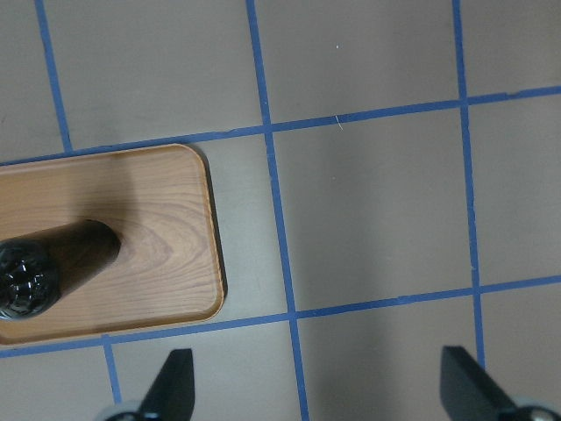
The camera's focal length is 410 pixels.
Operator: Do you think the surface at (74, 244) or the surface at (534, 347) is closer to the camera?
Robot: The surface at (74, 244).
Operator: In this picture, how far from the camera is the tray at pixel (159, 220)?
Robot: Roughly 50.8 centimeters.
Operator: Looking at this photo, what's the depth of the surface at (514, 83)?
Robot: Roughly 50.0 centimeters.
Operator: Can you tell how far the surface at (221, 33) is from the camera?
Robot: Roughly 48.3 centimeters.
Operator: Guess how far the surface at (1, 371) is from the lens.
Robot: Roughly 52.9 centimeters.
